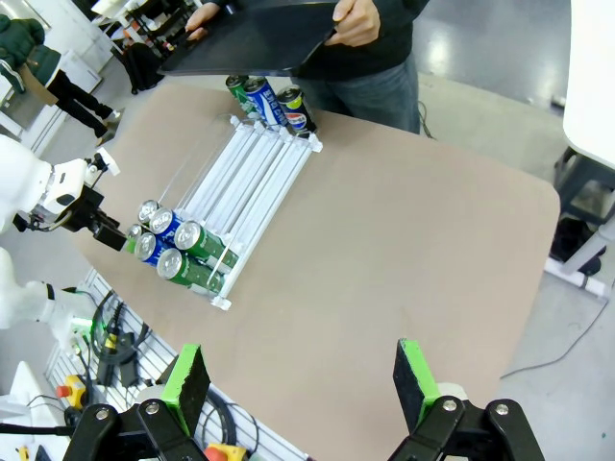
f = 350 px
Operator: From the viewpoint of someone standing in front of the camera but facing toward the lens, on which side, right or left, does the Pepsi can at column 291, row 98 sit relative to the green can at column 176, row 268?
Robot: Left.
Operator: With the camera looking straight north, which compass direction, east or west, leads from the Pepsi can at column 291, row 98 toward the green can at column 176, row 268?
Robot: West.
